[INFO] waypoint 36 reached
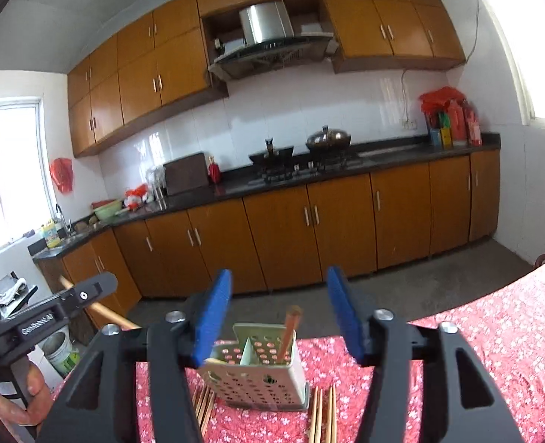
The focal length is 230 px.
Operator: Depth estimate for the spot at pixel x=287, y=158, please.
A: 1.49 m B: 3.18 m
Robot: A: 1.49 m
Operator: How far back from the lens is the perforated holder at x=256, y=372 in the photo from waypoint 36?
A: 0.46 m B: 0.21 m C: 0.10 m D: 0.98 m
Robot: B: 0.21 m
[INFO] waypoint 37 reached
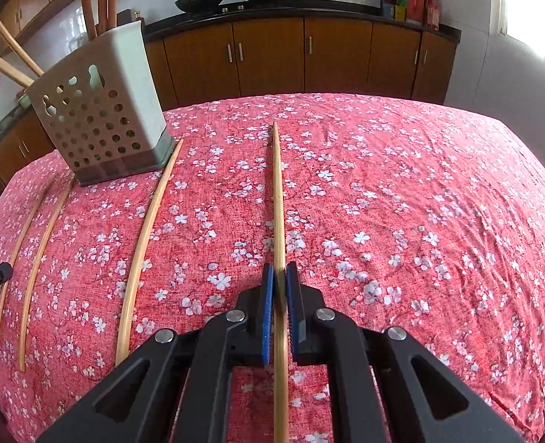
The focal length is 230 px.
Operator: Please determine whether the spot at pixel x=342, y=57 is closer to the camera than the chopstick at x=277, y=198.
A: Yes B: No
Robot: B: No
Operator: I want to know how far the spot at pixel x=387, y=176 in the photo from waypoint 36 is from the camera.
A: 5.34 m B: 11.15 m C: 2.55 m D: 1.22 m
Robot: D: 1.22 m
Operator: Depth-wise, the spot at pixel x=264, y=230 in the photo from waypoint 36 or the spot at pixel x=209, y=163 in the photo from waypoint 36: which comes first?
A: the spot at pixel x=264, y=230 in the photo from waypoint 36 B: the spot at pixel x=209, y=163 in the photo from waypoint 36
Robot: A: the spot at pixel x=264, y=230 in the photo from waypoint 36
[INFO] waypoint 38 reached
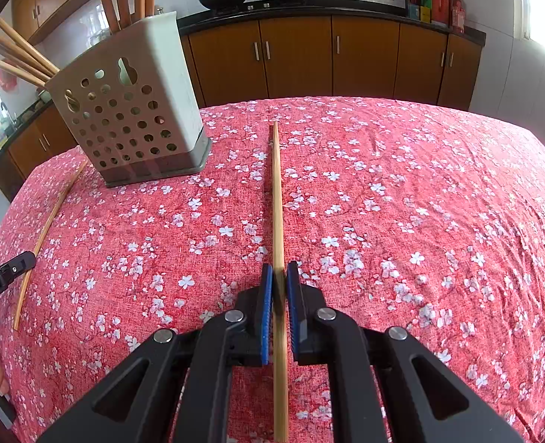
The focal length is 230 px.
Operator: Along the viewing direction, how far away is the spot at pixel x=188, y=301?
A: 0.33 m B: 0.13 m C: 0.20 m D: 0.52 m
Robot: B: 0.13 m
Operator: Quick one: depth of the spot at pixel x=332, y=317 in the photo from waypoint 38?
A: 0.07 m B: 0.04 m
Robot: A: 0.07 m
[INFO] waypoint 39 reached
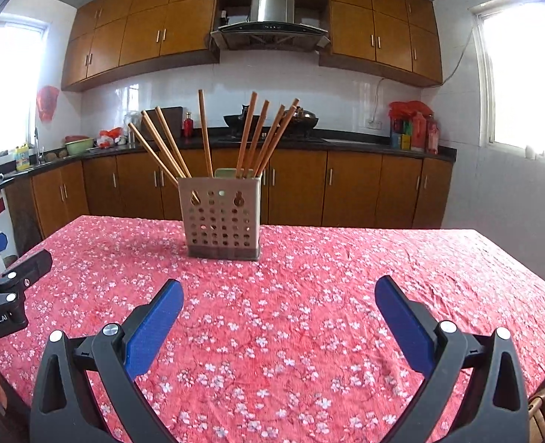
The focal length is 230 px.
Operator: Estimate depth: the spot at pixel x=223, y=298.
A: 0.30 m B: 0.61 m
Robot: A: 0.30 m
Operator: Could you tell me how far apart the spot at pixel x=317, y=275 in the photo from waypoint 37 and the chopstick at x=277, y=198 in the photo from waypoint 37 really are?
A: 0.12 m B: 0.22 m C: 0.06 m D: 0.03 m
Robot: C: 0.06 m
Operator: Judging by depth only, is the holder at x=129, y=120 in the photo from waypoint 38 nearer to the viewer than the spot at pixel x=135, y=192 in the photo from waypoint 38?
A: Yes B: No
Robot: A: Yes
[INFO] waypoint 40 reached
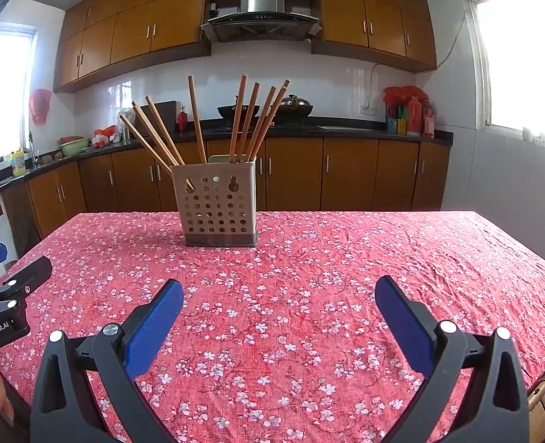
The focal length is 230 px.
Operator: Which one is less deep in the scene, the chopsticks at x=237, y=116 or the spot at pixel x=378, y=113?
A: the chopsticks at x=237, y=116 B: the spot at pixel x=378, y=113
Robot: A: the chopsticks at x=237, y=116
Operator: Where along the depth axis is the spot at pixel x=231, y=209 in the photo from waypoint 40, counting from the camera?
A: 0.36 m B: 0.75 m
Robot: A: 0.36 m
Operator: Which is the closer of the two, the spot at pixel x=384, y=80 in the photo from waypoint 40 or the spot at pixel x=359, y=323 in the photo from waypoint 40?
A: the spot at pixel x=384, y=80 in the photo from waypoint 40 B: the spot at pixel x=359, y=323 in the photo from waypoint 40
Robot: B: the spot at pixel x=359, y=323 in the photo from waypoint 40
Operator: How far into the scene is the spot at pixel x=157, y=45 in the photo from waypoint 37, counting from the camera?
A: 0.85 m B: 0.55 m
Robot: A: 0.85 m
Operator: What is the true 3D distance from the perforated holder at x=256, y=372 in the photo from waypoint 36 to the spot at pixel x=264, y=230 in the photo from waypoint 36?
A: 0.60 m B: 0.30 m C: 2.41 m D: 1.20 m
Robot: D: 1.20 m
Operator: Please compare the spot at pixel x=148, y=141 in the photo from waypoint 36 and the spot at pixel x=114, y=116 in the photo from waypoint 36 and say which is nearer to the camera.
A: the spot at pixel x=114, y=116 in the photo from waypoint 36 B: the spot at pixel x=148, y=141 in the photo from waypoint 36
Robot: A: the spot at pixel x=114, y=116 in the photo from waypoint 36
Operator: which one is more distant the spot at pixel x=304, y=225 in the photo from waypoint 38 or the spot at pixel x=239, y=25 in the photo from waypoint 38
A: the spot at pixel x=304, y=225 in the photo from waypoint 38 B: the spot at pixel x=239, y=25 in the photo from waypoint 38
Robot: B: the spot at pixel x=239, y=25 in the photo from waypoint 38
